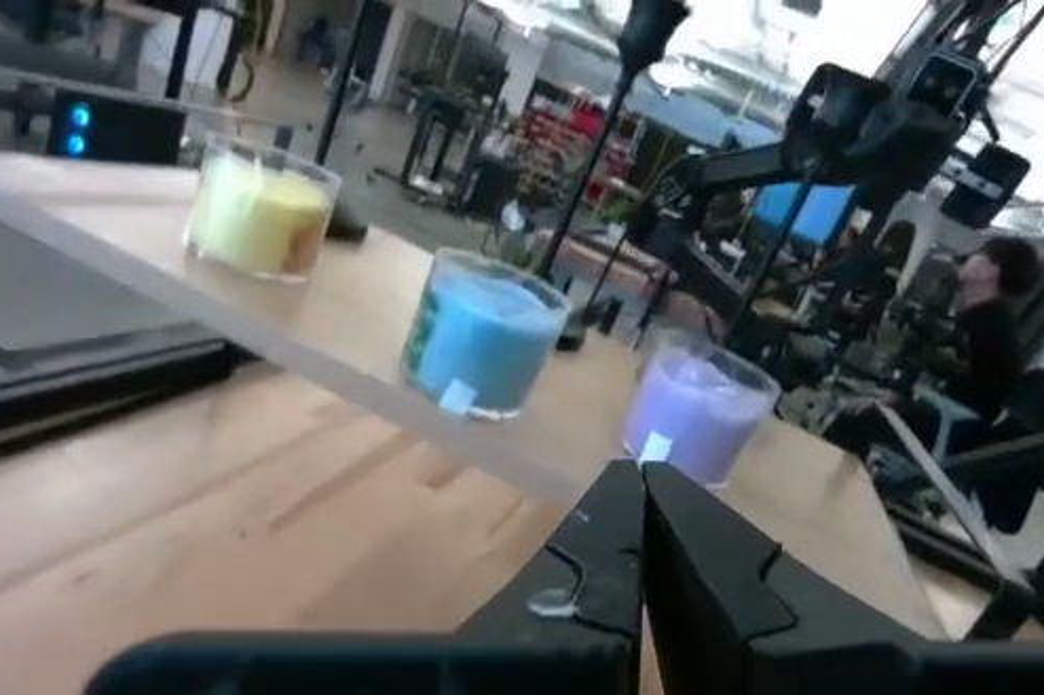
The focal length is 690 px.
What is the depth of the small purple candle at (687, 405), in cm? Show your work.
Real size ~ 4.8 cm
Edges: (638, 386), (754, 432)
Size in the image = sqrt((754 - 638)**2 + (432 - 386)**2) = 125 px
Distance = focal length * real size / size in the image = 690 * 4.8 / 125 = 26.5 cm
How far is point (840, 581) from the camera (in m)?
0.25
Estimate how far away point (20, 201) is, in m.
0.26
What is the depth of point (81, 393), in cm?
38.3
